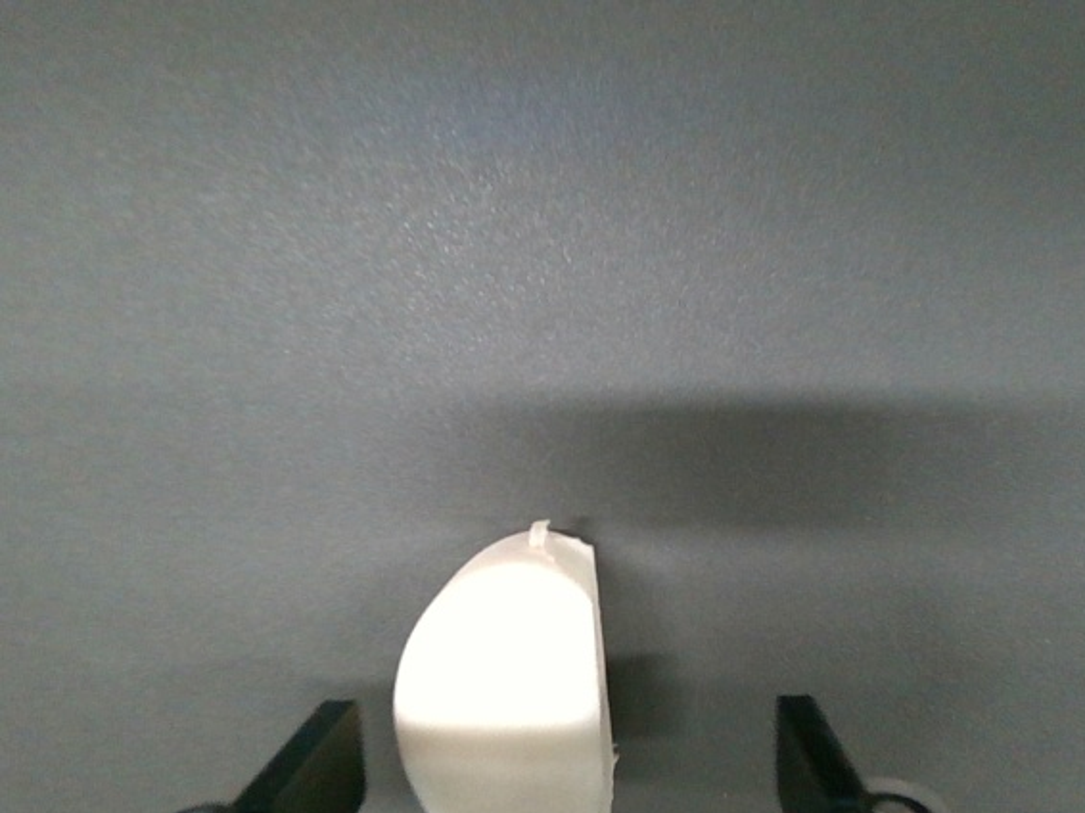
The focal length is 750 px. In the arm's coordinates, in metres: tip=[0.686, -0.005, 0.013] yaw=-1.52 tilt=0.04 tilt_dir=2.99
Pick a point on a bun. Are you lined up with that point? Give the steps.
Bun: pixel (503, 720)
Spot straight below the gripper: (572, 749)
Error right in the picture ≈ -0.010 m
Error up in the picture ≈ 0.019 m
Picture right, in the arm's axes = (cos(yaw), sin(yaw)) = (cos(-1.52), sin(-1.52)) = (0.051, -0.999)
Picture up, in the arm's axes = (-sin(yaw), cos(yaw)) = (0.999, 0.051)
Move = error right × picture right + error up × picture up = -0.010 × (0.051, -0.999) + 0.019 × (0.999, 0.051) = (0.018, 0.011) m
New position = tip + move = (0.686, -0.005) + (0.018, 0.011) = (0.704, 0.006) m
Distance to move = √(0.018² + 0.011²) = 0.021 m
Lined up (within 0.02 m)? 0.021 ≥ 0.02, so no
